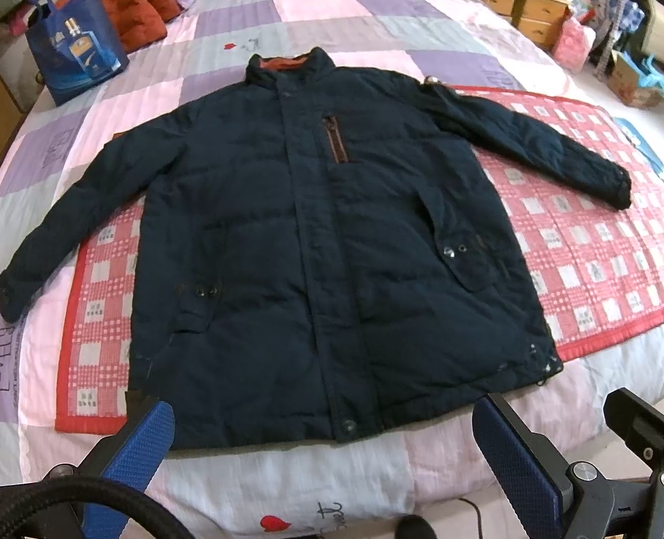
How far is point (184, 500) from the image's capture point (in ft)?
1.017

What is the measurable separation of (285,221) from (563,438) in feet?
1.782

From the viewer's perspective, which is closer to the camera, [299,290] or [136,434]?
[136,434]

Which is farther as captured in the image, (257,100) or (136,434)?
(257,100)

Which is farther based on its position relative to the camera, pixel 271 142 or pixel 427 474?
pixel 271 142

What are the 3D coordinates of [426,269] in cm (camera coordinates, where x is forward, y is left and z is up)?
(42.3, -13.0, 0.0)

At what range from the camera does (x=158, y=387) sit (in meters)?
0.355

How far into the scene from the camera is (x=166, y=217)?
0.492 meters

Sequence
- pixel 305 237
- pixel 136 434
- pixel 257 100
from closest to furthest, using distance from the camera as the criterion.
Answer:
pixel 136 434
pixel 305 237
pixel 257 100

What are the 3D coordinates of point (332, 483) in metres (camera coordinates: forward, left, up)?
(0.339, -0.003, -0.272)

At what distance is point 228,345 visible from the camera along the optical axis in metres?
0.385

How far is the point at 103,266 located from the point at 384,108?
0.626 metres

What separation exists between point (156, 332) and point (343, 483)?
0.327 meters

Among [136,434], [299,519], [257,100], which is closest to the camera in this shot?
[136,434]

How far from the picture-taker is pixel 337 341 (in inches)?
15.37

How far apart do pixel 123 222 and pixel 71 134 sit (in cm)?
55.2

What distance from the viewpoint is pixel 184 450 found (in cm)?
34.4

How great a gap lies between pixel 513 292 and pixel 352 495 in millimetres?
357

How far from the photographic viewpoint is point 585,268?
437 millimetres

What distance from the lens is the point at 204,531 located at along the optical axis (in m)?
0.299

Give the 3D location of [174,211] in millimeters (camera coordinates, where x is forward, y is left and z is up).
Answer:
(497, 272, 104)

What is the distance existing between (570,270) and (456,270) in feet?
0.766

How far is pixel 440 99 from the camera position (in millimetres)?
571
